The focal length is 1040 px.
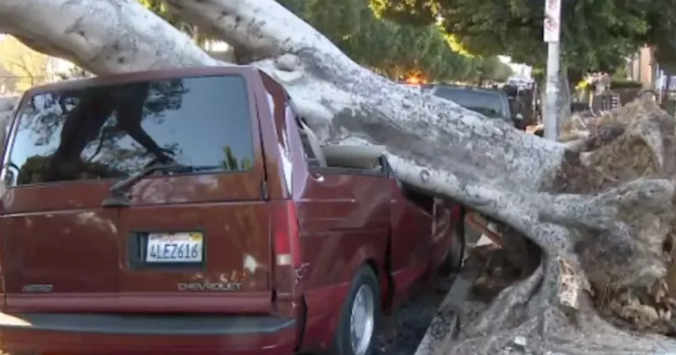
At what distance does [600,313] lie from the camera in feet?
24.2

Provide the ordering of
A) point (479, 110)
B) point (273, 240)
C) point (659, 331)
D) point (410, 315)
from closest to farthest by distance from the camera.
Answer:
1. point (273, 240)
2. point (659, 331)
3. point (410, 315)
4. point (479, 110)

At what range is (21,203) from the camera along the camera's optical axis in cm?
591

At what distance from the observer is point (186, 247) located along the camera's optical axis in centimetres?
563

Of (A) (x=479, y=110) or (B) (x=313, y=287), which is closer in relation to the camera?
(B) (x=313, y=287)

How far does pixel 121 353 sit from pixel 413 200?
9.83ft

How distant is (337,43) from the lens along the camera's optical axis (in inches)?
1796

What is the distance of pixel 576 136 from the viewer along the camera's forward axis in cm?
945

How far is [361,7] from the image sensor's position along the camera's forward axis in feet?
151

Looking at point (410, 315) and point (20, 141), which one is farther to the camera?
point (410, 315)

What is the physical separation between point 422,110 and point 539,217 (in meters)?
1.20

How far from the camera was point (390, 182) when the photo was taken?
24.2 ft

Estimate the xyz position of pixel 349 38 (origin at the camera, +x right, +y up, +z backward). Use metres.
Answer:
(0.51, 6.35, -47.93)

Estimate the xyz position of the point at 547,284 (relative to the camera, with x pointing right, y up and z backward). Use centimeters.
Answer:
(146, -75, -735)

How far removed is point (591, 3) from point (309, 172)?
931cm

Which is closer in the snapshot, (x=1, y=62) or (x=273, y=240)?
(x=273, y=240)

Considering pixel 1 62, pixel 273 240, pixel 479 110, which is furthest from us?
pixel 1 62

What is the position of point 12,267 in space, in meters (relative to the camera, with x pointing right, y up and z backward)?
(-1.88, -0.52, -5.95)

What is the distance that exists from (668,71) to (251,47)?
4669cm

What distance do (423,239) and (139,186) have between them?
309 cm

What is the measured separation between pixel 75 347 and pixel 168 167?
3.73 ft

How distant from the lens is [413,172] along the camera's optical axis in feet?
25.2

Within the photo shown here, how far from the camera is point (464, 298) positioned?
28.2 ft
